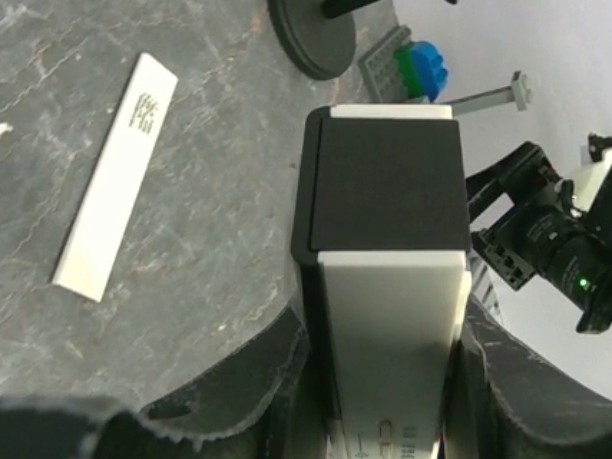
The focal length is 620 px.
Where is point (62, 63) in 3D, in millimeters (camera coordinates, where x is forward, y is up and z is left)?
(351, 90, 130)

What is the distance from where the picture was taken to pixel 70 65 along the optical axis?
355mm

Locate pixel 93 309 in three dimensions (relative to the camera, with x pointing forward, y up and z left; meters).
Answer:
(0.351, -0.042, 0.111)

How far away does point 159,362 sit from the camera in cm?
38.1

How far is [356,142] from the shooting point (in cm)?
8.8

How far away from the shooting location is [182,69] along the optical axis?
422mm

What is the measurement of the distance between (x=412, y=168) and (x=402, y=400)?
1.88 inches

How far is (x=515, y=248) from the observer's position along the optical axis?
54.3 centimetres

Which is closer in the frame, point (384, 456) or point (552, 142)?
point (384, 456)

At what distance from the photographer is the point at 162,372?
38.2 cm

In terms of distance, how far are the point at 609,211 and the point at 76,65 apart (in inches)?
15.11

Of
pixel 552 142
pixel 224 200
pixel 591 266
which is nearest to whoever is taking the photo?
pixel 224 200

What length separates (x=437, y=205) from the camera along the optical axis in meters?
0.082

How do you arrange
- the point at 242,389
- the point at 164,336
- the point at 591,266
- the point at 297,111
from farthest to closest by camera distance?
the point at 297,111 > the point at 591,266 > the point at 164,336 > the point at 242,389

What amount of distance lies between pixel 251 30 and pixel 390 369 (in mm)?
425

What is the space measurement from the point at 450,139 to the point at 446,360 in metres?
0.036

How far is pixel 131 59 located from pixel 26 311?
0.525 feet

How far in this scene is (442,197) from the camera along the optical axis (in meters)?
0.083

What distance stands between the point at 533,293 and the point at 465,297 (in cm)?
80.0

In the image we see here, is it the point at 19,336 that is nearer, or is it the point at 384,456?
the point at 384,456

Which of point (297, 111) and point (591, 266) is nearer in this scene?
point (591, 266)

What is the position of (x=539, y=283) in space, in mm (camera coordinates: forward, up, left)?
(815, -74, -321)

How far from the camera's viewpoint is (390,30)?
684 mm
